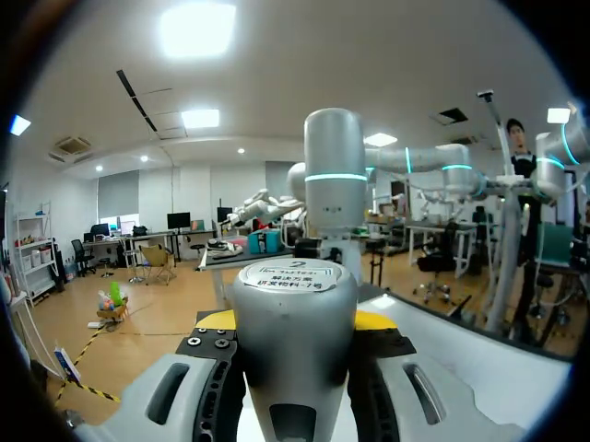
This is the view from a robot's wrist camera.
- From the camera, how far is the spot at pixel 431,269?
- 1.81 meters.
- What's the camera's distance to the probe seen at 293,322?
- 0.06 meters.
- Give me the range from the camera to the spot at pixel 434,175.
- 3.87 meters.
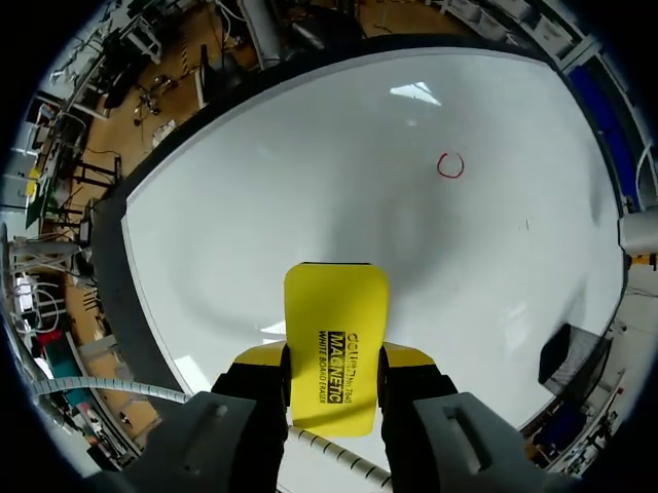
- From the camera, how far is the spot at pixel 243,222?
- 0.18 meters.
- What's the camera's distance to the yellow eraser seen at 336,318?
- 0.09 meters.
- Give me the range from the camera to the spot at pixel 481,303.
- 0.17 meters.
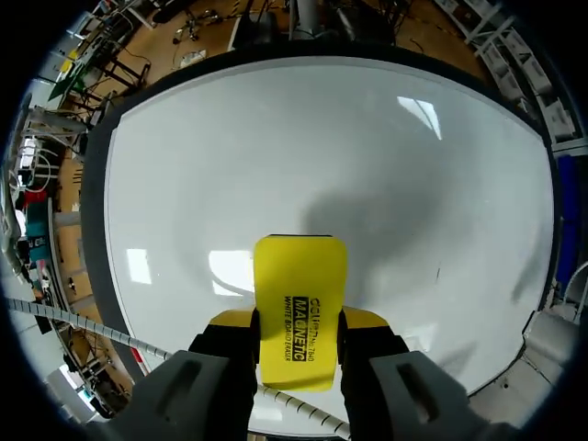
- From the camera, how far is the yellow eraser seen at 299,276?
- 0.09 meters.
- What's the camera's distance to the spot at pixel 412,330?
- 0.17 meters.
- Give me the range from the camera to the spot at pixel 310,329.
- 0.09 meters.
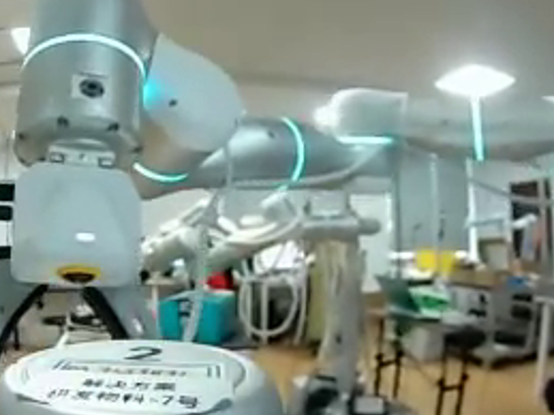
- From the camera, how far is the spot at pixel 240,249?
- 1.62 meters.
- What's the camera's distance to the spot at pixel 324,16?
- 3.01 meters.
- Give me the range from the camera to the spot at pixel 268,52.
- 3.57 meters.
